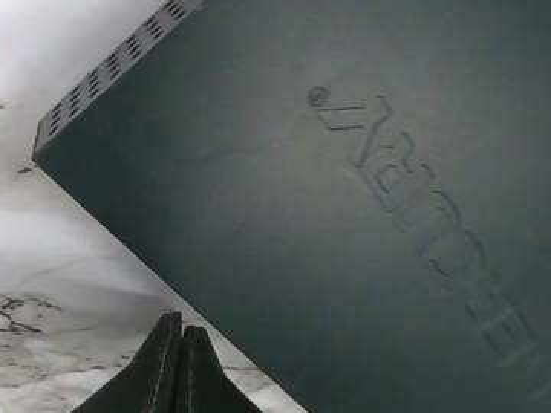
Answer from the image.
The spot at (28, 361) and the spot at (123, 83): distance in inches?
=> About 3.2 inches
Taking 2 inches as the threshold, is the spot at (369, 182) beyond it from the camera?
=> Yes
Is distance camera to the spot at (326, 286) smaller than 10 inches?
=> Yes
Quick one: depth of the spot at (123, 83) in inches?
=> About 4.0 inches
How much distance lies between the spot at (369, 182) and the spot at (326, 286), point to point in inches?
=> About 1.0 inches
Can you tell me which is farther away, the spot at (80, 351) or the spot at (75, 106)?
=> The spot at (80, 351)
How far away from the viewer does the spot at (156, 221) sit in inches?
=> About 4.4 inches
